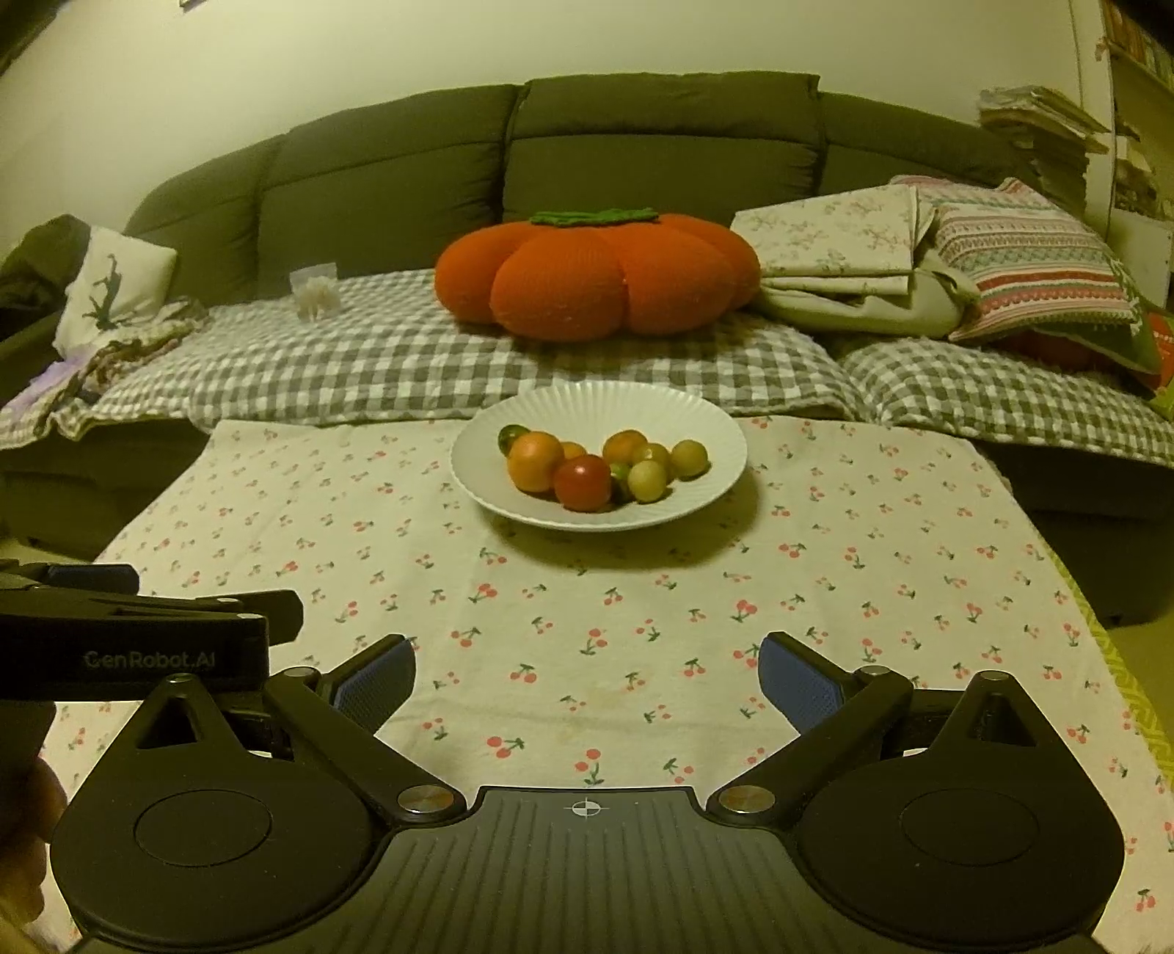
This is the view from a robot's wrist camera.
Question: Depth-wise, which is further back, the tomato at 585,478 or the ribbed white plate at 588,412?
Answer: ribbed white plate

Question: Width across the tomato at 585,478, please. Report lengths in m. Just the number.
Answer: 0.037

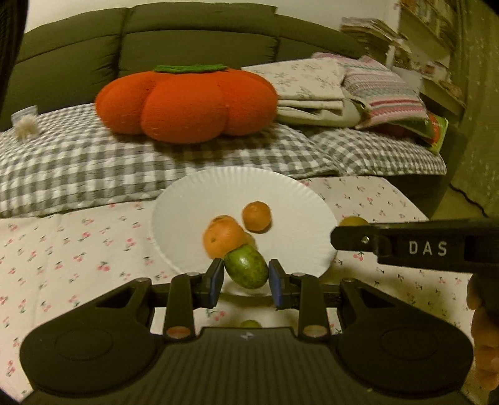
Question: Depth-wise, which is further back, the green pear-shaped fruit at 246,267 or the round plate at 297,239?
Answer: round plate

Question: Width across the green pear-shaped fruit at 246,267, please. Report lengths in m. Just the number.
Answer: 0.025

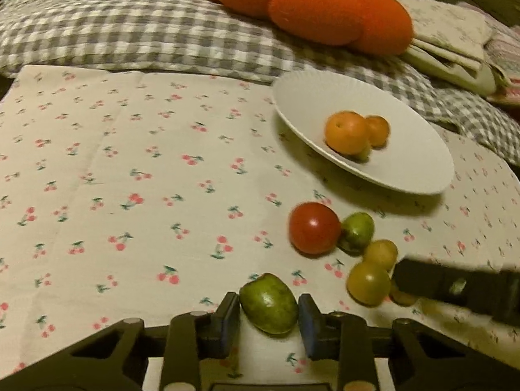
Question: Depth-wise, which is further back, the round plate at 415,162 or the small green fruit at 269,305?
Answer: round plate

Question: Width across the small green fruit at 269,305, please. Report lengths in m. Just the number.
Answer: 0.026

